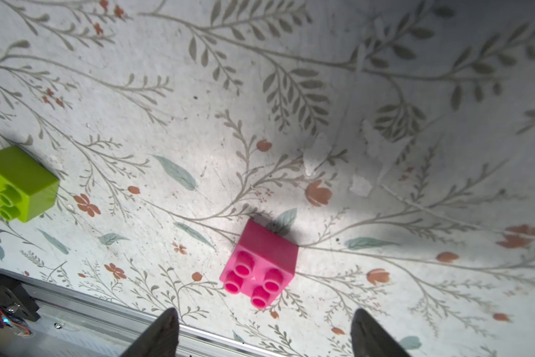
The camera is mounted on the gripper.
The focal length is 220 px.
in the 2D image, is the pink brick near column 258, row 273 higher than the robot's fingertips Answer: Yes.
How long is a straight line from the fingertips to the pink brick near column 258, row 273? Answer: The fingertips are 2.3 cm from the pink brick near column 258, row 273.
